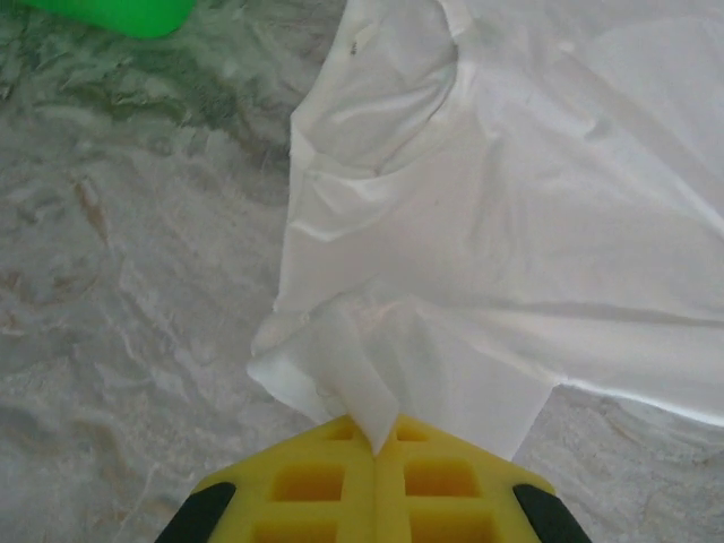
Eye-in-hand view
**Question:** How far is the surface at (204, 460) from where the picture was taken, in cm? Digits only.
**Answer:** 28.2

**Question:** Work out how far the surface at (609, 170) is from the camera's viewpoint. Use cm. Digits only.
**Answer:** 32.7

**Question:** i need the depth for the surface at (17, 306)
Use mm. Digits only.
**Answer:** 287

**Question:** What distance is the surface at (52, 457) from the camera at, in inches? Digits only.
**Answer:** 10.9

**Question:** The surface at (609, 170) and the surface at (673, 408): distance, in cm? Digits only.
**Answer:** 17.6

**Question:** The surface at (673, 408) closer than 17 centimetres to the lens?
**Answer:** no

